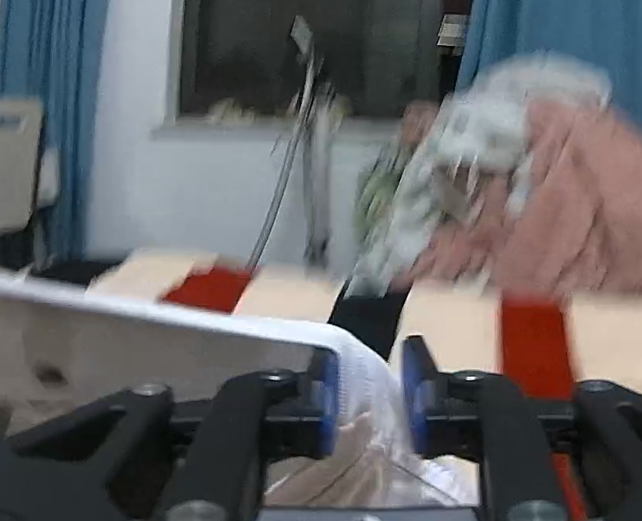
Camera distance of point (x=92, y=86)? 1.9 m
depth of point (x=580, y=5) 1.5 m
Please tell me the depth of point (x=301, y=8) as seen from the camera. 1.9 m
